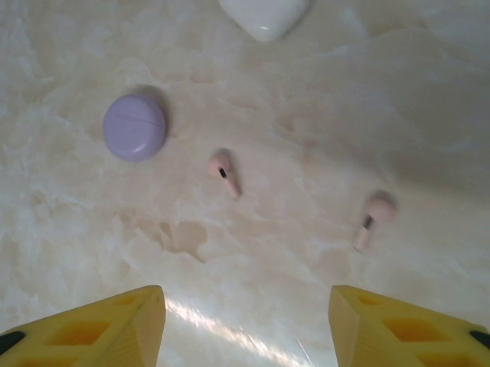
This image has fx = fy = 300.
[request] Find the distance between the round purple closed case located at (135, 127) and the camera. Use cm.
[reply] 21.3 cm.
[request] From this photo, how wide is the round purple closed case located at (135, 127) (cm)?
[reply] 4.8 cm.
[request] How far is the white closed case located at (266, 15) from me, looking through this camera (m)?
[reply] 0.188 m.
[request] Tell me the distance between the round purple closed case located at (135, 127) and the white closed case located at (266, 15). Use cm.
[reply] 11.5 cm.
